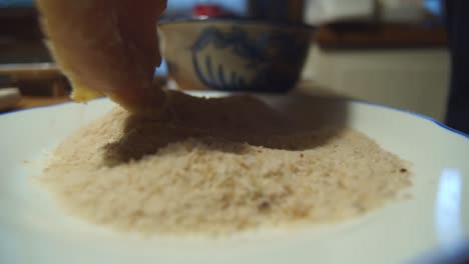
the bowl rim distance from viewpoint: 369 mm
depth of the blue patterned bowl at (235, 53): 380 mm
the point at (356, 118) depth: 336 mm
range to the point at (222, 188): 230 mm
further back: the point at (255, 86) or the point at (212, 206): the point at (255, 86)
